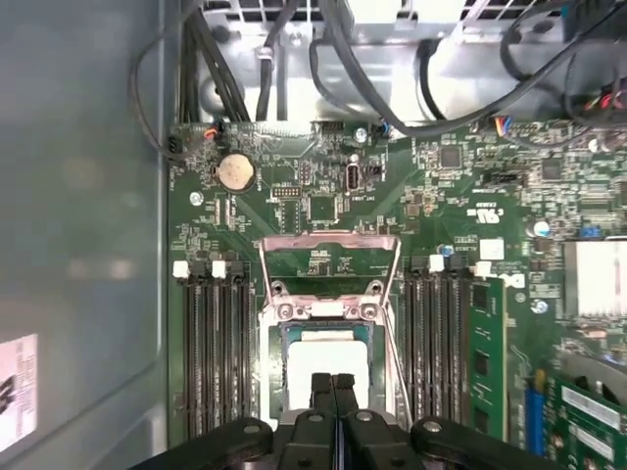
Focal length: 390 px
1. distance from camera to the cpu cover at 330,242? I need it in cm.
Approximately 22.0 centimeters
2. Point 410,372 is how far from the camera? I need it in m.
Approximately 0.217 meters
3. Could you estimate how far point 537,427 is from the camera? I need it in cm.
Approximately 20.8 centimeters
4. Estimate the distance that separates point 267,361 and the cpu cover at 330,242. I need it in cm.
Approximately 7.5 centimeters
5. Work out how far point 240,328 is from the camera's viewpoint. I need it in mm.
Approximately 217 millimeters
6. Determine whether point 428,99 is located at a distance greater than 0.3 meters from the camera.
Nope
